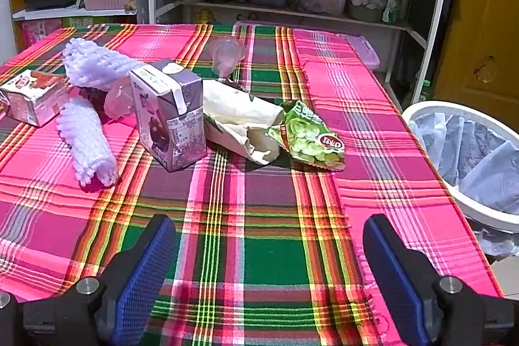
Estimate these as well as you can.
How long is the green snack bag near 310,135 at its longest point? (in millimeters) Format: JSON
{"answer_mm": 62}
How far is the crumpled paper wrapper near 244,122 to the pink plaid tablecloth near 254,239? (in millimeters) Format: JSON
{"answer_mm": 93}
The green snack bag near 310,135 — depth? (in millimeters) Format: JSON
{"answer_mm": 257}
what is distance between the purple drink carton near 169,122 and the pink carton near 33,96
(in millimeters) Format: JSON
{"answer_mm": 181}
